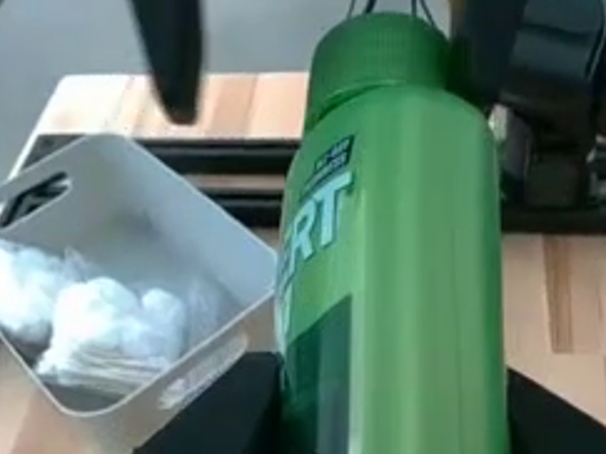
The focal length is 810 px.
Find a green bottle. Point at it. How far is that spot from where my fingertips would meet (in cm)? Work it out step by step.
Where the fingertips would meet: at (366, 388), depth: about 11.0 cm
Green bottle: at (397, 340), depth: about 8.1 cm
Ahead = object depth - fingertip depth = 8.1 - 11.0 = -2.9 cm
Right of the fingertips: about 0.0 cm
Down from the fingertips: about -1.0 cm
Distance = sqrt(ahead^2 + right^2 + down^2) = sqrt((-2.9)^2 + 0.0^2 + (-1.0)^2) = 3.1 cm
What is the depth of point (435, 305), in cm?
8.3
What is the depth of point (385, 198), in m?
0.090
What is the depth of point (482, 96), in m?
0.109
